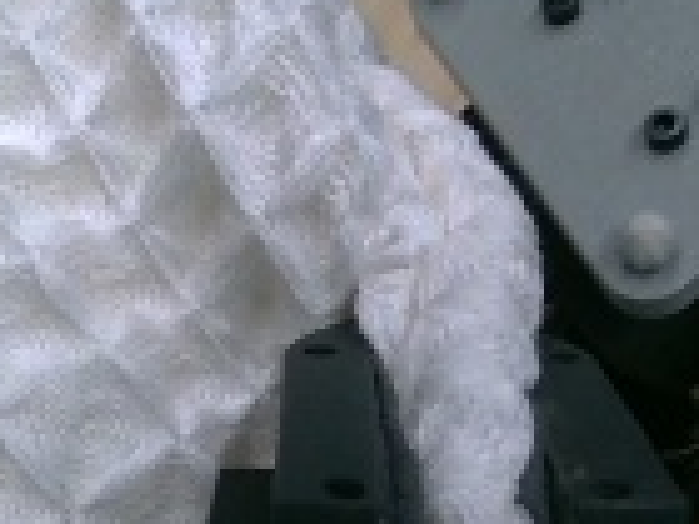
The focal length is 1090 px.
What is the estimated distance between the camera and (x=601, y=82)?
0.390 feet

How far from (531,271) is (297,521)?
0.122 feet

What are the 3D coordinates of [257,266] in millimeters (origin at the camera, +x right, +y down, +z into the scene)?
(-10, 1, 120)

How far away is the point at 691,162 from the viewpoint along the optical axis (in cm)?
11.1

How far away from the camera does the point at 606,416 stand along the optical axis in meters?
0.09

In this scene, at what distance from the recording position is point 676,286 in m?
0.11

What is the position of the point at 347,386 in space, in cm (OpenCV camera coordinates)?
(0.0, 1.1, 9.6)

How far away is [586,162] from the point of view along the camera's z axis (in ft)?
0.38

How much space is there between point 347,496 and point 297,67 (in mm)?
54

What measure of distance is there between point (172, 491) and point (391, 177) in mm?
45

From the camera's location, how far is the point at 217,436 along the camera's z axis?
126 mm

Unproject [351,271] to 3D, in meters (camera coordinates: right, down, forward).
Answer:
(0.000, 0.001, 0.112)

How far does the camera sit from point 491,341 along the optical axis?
0.313 ft

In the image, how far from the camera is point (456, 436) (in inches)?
3.49

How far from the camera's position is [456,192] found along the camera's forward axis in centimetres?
10.7

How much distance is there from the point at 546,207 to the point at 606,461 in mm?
33
